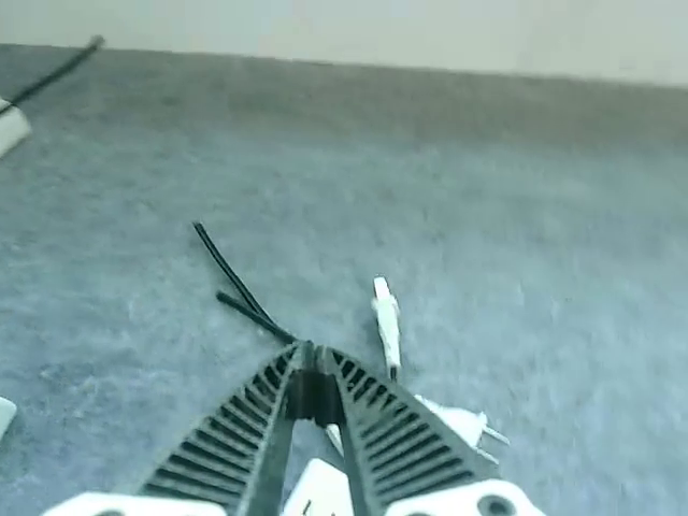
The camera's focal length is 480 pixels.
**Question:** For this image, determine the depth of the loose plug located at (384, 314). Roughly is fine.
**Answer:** The loose plug located at (384, 314) appears at a camera distance of 27 centimetres.

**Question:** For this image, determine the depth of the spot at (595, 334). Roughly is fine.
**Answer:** The spot at (595, 334) appears at a camera distance of 30 centimetres.

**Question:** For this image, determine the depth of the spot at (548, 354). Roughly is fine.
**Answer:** The spot at (548, 354) appears at a camera distance of 29 centimetres.

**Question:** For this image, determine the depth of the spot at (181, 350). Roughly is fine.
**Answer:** The spot at (181, 350) appears at a camera distance of 26 centimetres.

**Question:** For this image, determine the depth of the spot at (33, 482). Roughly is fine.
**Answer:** The spot at (33, 482) appears at a camera distance of 22 centimetres.

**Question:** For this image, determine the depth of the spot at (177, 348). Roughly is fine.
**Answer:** The spot at (177, 348) appears at a camera distance of 26 centimetres.

